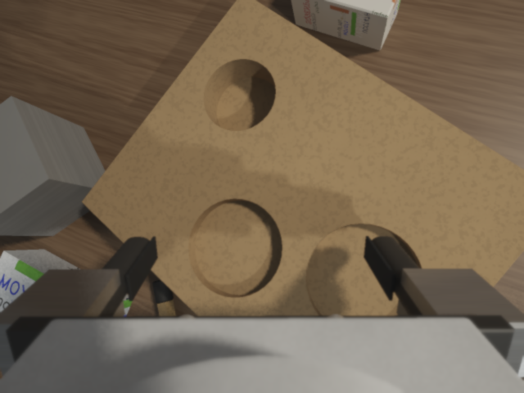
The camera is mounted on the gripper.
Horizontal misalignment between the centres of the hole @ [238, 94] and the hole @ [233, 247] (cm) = 8.2
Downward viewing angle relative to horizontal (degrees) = 76
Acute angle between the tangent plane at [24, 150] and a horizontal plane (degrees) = 0
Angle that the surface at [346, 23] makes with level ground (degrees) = 90
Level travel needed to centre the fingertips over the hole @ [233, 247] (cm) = 2.0
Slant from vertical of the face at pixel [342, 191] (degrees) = 90
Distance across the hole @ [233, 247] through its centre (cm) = 5.0
